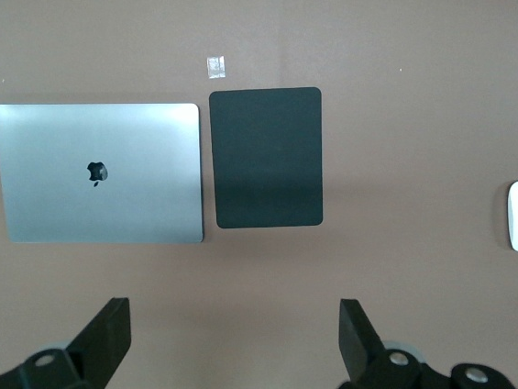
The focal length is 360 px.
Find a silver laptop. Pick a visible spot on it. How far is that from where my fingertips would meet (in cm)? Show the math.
Where the fingertips would meet: pixel (235, 307), depth ≈ 16.4 cm
Silver laptop: pixel (93, 172), depth ≈ 52.6 cm
Forward = object depth - fingertip depth = 52.6 - 16.4 = 36.2 cm
Right of the fingertips ≈ -23.5 cm
Down from the fingertips ≈ -6.2 cm
Straight-line distance = √(forward² + right² + down²) = √(36.2² + (-23.5)² + (-6.2)²) = 43.6 cm
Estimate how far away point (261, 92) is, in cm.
51.3
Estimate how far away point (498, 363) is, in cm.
57.8
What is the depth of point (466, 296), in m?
0.560
